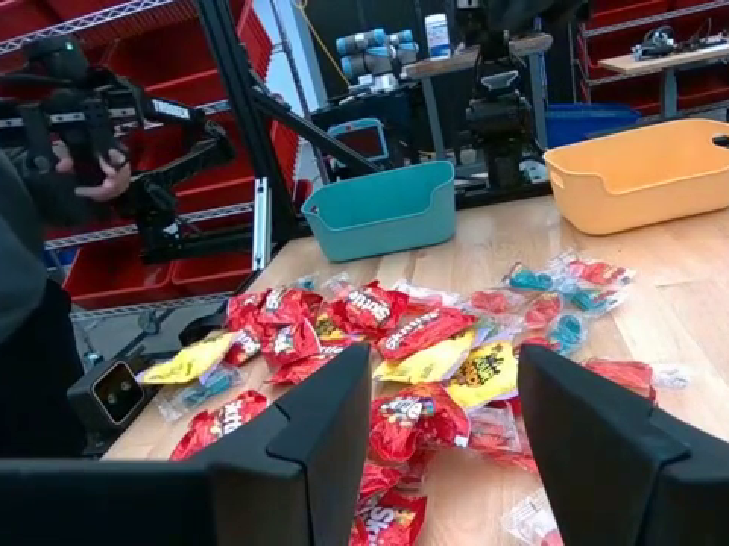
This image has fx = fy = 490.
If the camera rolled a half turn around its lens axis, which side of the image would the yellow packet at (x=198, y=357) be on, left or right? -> Right
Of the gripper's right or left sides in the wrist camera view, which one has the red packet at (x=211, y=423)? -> Left
